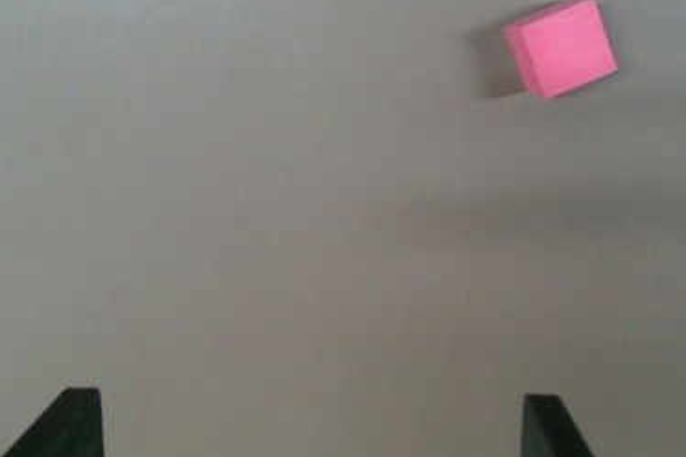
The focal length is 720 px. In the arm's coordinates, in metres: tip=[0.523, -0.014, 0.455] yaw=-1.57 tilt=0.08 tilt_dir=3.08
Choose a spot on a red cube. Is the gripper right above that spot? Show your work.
Red cube: pixel (561, 50)
Where the gripper would land: (349, 148)
Gap right in the picture ≈ 0.164 m
Gap up in the picture ≈ 0.082 m
Picture right, in the arm's axes = (cos(yaw), sin(yaw)) = (cos(-1.57), sin(-1.57)) = (0.001, -1.000)
Picture up, in the arm's axes = (-sin(yaw), cos(yaw)) = (1.000, 0.001)
Move = gap right · picture right + gap up · picture up = 0.164 · (0.001, -1.000) + 0.082 · (1.000, 0.001) = (0.082, -0.164) m
Goal = tip + move = (0.523, -0.014) + (0.082, -0.164) = (0.605, -0.178) m
Distance to move = √(0.082² + (-0.164)²) = 0.183 m
Lined up (within 0.02 m)? 0.183 ≥ 0.02, so no
